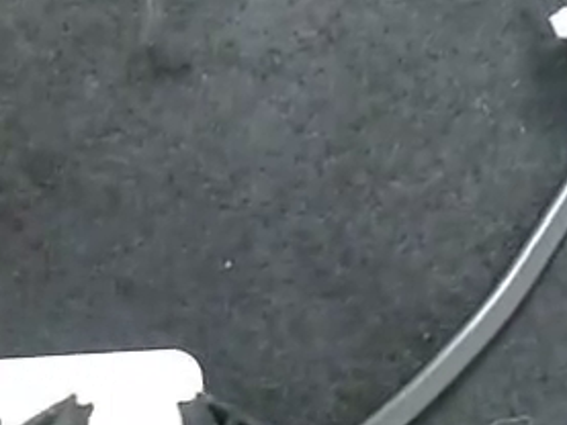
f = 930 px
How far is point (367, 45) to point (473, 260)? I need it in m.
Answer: 0.038
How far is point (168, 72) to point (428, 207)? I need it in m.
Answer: 0.046
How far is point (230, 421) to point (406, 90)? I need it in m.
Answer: 0.062
